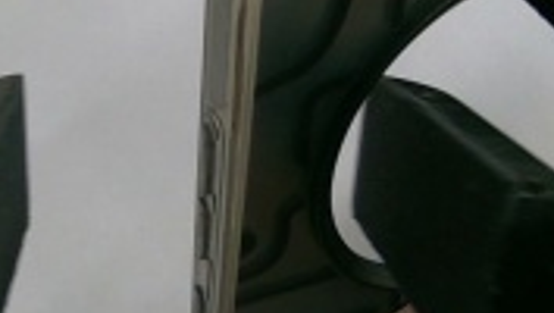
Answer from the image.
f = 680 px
Operator: Using depth, how far is the spot at pixel (502, 1) from the spot at pixel (327, 42) (mm)?
Robot: ~415mm.
Operator: What depth would a depth sensor at the camera report for the spot at pixel (367, 189) (mm)?
Robot: ~106mm.
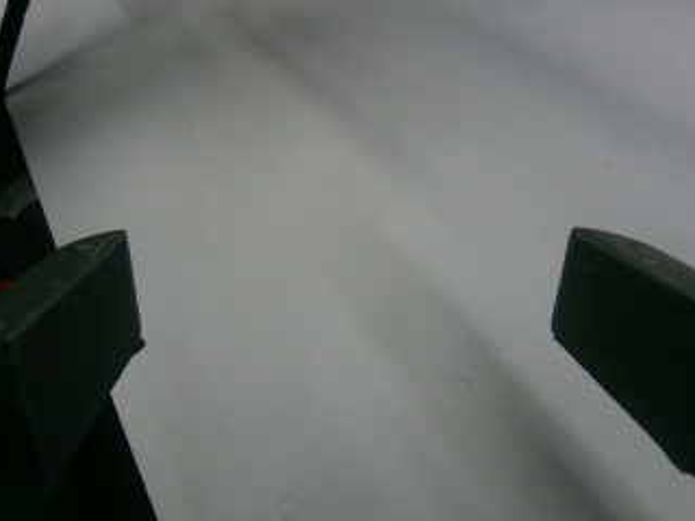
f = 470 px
Operator: Using depth, how far is the spot at pixel (311, 120) from the spot at pixel (220, 220) (mm)?
Robot: ~63mm.
Operator: What depth would a depth sensor at the camera report for the spot at pixel (517, 400) (mm)?
Robot: ~136mm.
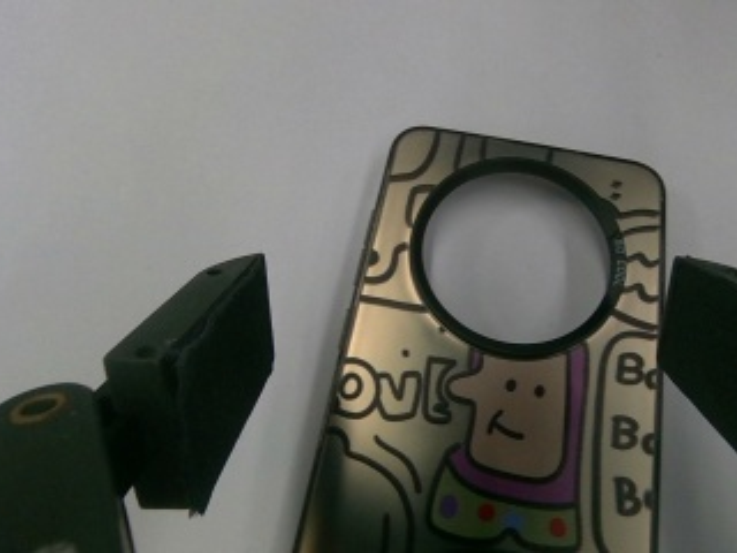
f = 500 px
Operator: Using depth, how far is the spot at pixel (459, 79) from the spot at pixel (726, 153) (mm)?
Robot: ~88mm.
Operator: What depth would a depth sensor at the camera report for the spot at pixel (641, 312) (mm)?
Robot: ~121mm.
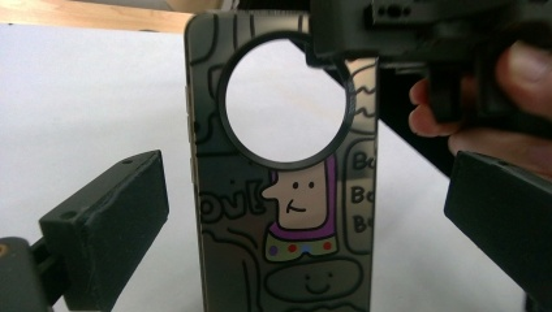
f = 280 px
Operator: Using depth, how far is the spot at pixel (448, 228) from the spot at pixel (483, 290) (mm)?
Robot: ~69mm.
Operator: What depth would a depth sensor at the camera report for the spot at pixel (31, 109) (mm)?
Robot: ~209mm.
